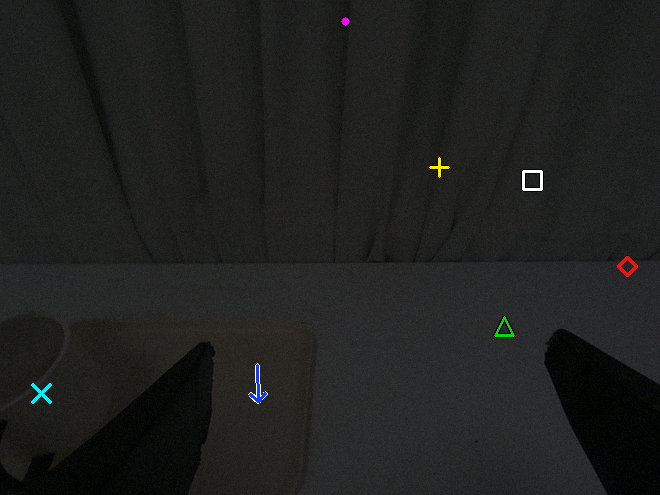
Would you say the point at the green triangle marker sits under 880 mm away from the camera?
yes
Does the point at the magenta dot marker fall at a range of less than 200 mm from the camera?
no
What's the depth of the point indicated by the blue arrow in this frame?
396 mm
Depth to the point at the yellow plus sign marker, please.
507 mm
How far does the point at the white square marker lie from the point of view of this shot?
523 mm
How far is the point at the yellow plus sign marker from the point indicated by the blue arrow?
341 mm
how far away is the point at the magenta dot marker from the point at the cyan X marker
437 mm
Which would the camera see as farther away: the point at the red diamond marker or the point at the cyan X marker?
the point at the red diamond marker
